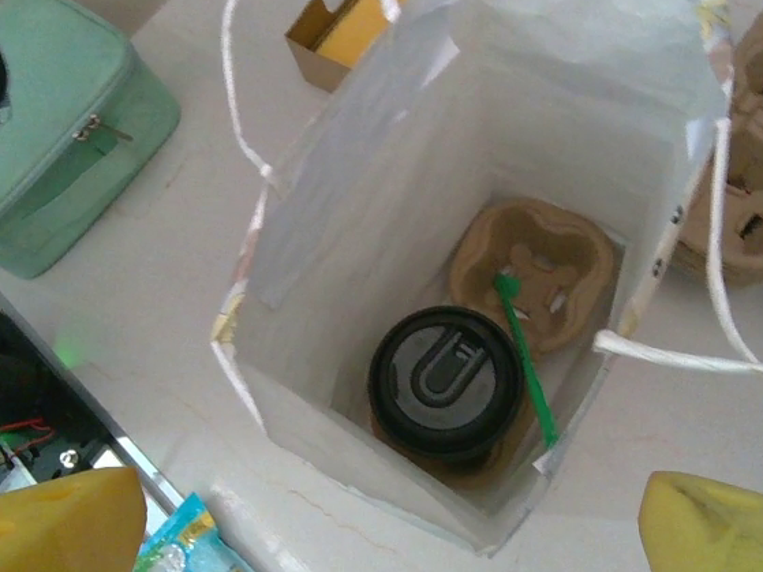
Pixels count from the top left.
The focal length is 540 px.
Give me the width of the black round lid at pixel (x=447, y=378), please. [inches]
Around 3.4 in, I'd say.

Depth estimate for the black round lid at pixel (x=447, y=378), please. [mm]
About 298 mm from the camera.

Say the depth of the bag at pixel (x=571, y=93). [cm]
That's 27.8 cm.

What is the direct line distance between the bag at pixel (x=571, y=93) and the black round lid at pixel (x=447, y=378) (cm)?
Approximately 16.5 cm.

